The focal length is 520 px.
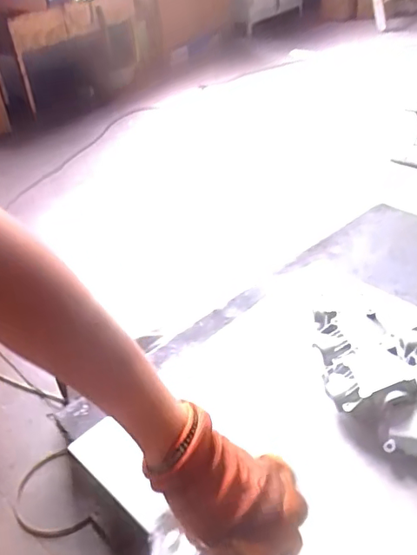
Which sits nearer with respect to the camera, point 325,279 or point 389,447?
point 389,447

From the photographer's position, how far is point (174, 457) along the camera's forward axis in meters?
0.355

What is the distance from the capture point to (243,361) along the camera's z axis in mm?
1137

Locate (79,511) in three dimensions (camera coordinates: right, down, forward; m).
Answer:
(-0.333, 0.606, 1.280)

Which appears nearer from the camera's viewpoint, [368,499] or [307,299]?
[368,499]

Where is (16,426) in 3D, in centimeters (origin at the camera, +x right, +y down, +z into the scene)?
(-59.8, 46.4, 155.3)

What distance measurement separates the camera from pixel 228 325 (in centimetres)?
122.1

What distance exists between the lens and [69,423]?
1024 mm

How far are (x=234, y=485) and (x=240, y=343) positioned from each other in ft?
2.664

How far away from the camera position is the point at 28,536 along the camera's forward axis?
1255 millimetres

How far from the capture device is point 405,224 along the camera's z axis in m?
1.566

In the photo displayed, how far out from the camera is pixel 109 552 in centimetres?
117.3

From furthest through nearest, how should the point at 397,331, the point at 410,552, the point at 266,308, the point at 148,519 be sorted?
the point at 266,308, the point at 397,331, the point at 148,519, the point at 410,552

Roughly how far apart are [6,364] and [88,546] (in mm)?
686

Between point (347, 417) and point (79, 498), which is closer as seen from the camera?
point (347, 417)

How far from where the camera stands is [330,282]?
4.172 feet

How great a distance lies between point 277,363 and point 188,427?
0.768 metres

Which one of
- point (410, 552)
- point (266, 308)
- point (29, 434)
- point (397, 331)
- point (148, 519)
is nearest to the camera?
point (410, 552)

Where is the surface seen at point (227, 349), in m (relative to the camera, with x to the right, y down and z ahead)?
(0.043, 0.165, 1.172)

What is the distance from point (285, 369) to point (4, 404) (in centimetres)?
99.9

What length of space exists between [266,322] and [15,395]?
35.44 inches

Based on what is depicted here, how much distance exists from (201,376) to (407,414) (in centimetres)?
43.0

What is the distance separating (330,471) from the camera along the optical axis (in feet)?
3.045
